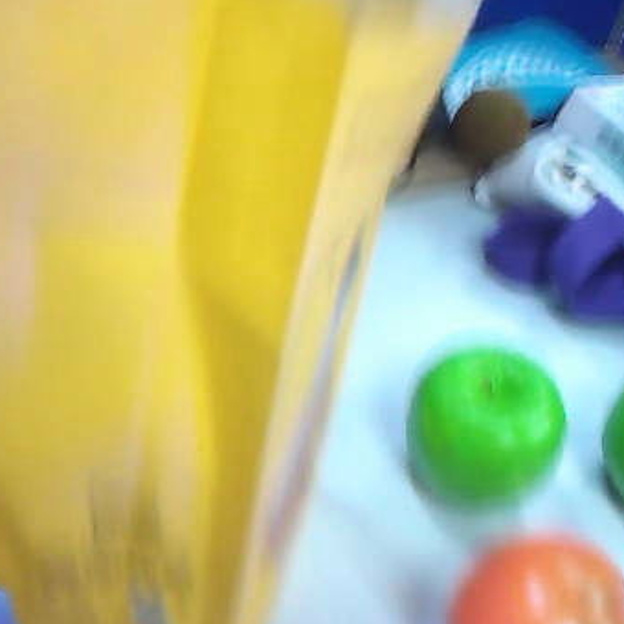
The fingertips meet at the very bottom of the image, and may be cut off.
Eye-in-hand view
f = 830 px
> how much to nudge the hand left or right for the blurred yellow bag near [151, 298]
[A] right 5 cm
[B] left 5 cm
B
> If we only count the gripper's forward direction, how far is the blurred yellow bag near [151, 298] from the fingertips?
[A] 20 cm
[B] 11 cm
B
